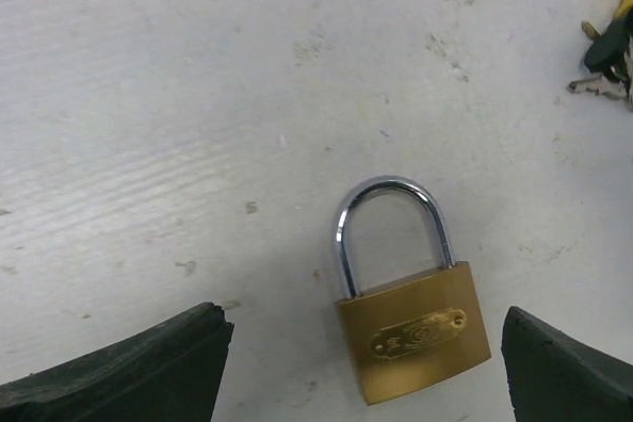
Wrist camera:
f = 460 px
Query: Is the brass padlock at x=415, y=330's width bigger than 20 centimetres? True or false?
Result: False
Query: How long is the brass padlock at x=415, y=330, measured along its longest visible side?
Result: 10.1 centimetres
